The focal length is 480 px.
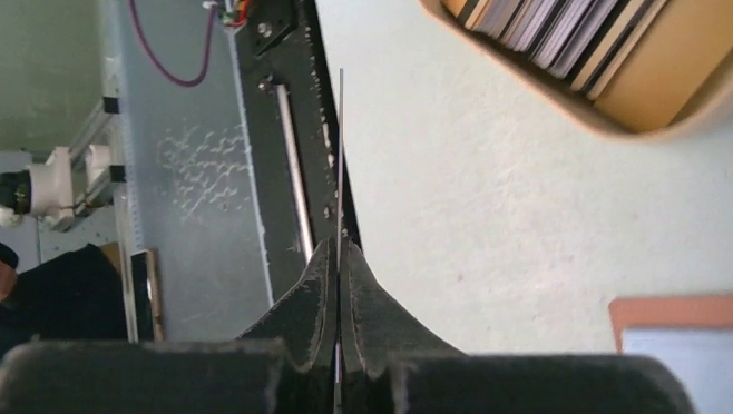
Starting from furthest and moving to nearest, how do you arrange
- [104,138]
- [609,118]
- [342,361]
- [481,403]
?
[104,138], [609,118], [342,361], [481,403]

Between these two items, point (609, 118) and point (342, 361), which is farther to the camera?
point (609, 118)

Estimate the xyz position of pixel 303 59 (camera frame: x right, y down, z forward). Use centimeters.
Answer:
(-5.8, -13.6, 43.8)

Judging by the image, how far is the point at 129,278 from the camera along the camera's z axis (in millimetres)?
749

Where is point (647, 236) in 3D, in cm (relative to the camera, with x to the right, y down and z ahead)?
(14.2, 1.5, 24.8)

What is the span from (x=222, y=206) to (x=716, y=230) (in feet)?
1.50

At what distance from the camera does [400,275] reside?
36.6 cm

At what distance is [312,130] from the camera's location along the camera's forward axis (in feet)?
1.42

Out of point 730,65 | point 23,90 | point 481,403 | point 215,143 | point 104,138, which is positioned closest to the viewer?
point 481,403

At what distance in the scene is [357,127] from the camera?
0.40m

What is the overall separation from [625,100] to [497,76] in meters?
0.08

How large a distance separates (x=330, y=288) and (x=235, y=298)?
45.7 cm

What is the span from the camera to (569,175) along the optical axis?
274mm

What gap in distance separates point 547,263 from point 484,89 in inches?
4.54

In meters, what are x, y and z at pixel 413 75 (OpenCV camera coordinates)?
(0.034, -0.096, 0.351)

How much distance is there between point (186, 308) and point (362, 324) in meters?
0.60

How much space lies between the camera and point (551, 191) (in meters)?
0.28

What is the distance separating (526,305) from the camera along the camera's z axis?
29.6cm

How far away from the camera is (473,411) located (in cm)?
3.1

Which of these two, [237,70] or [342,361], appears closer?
[342,361]

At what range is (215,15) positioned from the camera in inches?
21.71

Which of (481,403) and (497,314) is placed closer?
(481,403)

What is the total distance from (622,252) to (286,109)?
0.31 meters
